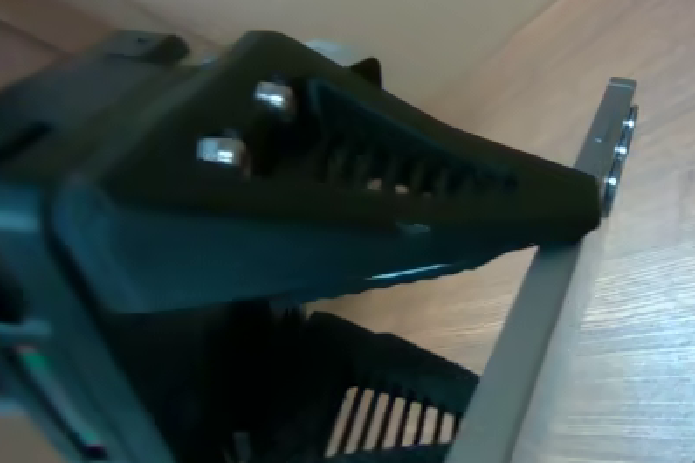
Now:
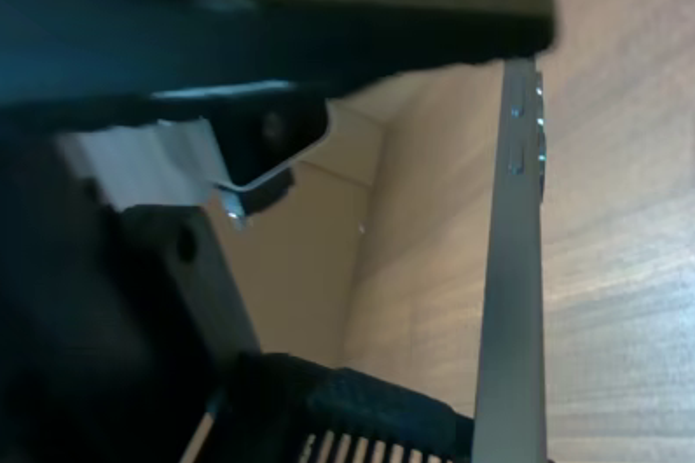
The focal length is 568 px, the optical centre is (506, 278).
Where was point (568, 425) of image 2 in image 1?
[545, 444]
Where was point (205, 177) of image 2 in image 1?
moved
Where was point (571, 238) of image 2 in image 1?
hidden
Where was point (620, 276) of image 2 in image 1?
[603, 313]
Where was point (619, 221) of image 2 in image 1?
[606, 262]
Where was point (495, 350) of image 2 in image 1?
moved
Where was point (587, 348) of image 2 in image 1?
[568, 375]
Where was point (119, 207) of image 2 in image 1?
moved
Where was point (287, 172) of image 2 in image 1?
moved
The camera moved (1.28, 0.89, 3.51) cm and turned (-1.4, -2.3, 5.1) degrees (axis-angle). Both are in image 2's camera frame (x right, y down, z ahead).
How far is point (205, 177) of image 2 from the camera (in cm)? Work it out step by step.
Same point in image 1: it moved, so can't triangulate
Estimated depth: about 14.8 cm
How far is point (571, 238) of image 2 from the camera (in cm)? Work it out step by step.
Same point in image 1: hidden, so can't triangulate
Estimated depth: about 39.7 cm
